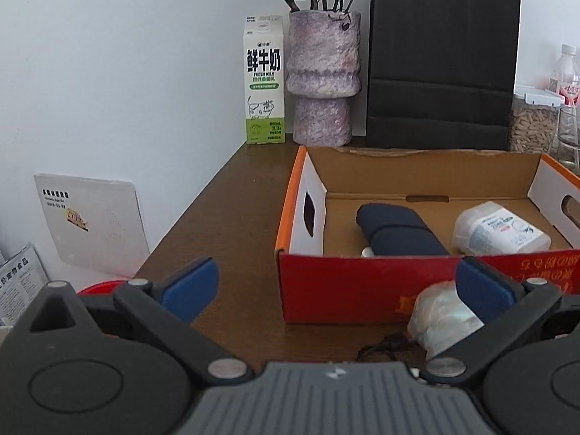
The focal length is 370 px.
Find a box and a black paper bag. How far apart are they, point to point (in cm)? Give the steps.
Box: at (264, 82), depth: about 64.4 cm
Black paper bag: at (444, 30), depth: about 58.0 cm
Difference across the image: about 32.0 cm
Depth difference = 64.4 - 58.0 = 6.4 cm
Straight-line distance = sqrt(difference across the image^2 + depth difference^2) = sqrt(32.0^2 + 6.4^2) = 32.6 cm
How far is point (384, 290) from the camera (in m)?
0.259
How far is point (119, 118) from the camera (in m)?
0.795
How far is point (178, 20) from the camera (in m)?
0.702
